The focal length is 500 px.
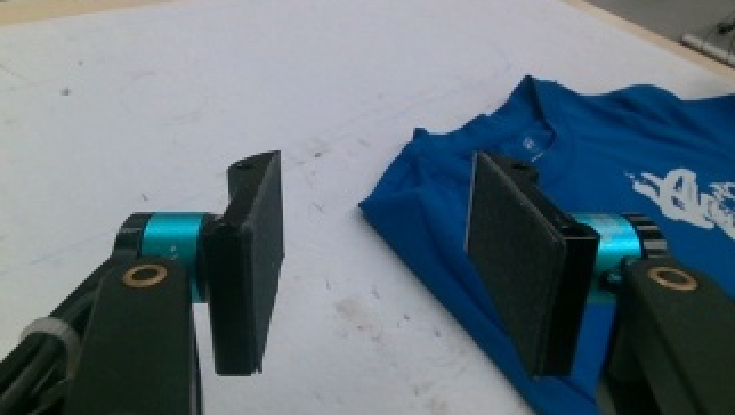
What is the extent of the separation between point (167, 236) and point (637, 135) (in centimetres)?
36.3

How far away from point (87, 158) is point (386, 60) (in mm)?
233

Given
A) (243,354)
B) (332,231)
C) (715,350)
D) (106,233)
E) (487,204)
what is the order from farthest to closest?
(332,231)
(106,233)
(487,204)
(243,354)
(715,350)

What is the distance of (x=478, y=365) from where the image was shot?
0.199 m

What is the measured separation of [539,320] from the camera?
0.270ft

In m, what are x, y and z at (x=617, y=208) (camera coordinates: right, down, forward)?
(0.144, 0.000, 0.296)

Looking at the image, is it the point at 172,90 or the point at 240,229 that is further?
the point at 172,90

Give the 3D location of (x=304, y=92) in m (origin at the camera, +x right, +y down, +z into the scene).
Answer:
(-0.042, -0.076, 0.321)

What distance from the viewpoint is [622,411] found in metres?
0.074

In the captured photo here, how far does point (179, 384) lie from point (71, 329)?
24mm

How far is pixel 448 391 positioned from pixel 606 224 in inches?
4.80

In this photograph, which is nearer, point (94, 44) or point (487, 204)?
point (487, 204)

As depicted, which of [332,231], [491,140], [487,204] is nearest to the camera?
[487,204]

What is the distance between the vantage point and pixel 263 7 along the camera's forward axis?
0.408 m

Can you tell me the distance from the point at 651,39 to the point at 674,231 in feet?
1.187

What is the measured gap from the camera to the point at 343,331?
0.196 m

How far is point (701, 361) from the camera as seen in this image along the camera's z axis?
0.059 meters

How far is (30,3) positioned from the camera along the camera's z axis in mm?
333

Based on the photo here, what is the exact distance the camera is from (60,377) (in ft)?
0.200

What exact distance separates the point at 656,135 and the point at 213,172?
30.7 centimetres

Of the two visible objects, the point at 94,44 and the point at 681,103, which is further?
the point at 681,103

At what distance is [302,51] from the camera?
36.3cm

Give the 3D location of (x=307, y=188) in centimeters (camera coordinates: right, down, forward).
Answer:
(-3.1, -1.0, 25.3)
